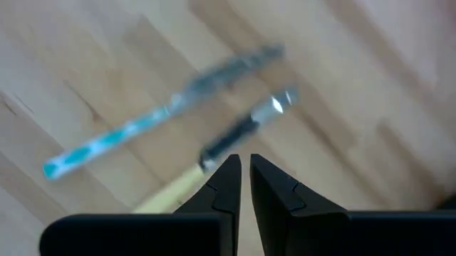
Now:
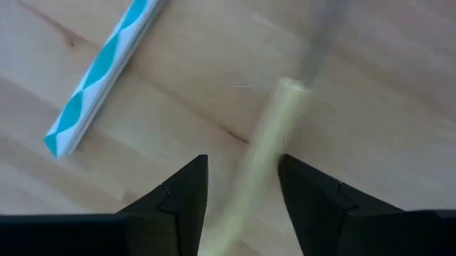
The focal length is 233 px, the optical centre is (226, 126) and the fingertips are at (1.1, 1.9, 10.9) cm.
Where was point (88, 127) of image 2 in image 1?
[81, 167]
